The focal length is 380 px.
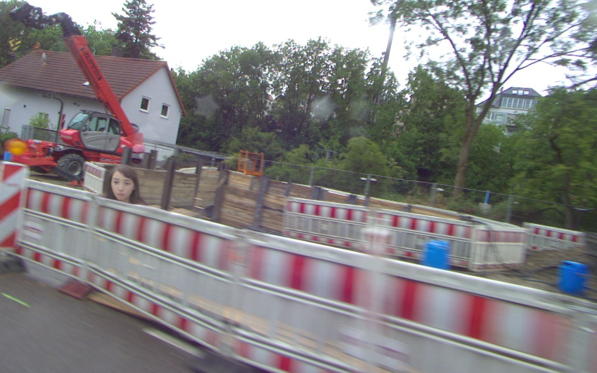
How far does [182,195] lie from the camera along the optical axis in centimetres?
1824

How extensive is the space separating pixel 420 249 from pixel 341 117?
42.2 metres

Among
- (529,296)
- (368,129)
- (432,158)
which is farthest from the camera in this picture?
(368,129)

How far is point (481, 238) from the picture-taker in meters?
8.70

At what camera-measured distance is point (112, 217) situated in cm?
401

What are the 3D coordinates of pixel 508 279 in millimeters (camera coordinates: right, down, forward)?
(4557, 1960, 8605)

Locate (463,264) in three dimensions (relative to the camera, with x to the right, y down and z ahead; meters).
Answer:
(3.58, 1.64, 8.56)

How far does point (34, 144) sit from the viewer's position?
15130 mm

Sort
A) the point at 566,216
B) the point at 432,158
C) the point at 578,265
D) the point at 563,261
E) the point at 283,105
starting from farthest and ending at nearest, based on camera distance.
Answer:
the point at 283,105 → the point at 432,158 → the point at 566,216 → the point at 563,261 → the point at 578,265

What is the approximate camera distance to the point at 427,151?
45.0 metres

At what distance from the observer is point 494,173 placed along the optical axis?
43006mm

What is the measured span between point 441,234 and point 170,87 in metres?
22.7

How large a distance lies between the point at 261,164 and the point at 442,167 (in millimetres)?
28777

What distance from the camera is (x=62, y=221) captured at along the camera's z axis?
173 inches

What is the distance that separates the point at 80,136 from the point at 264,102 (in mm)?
40640

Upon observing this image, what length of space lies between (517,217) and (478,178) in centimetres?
2343

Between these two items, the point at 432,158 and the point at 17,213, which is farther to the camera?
the point at 432,158

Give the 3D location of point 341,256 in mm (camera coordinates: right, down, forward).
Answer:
(944, 1486, 8486)

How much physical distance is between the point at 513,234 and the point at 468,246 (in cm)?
141

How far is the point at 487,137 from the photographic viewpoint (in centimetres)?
4262

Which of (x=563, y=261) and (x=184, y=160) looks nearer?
(x=563, y=261)

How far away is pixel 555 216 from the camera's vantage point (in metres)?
20.8

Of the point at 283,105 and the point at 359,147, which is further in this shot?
the point at 283,105
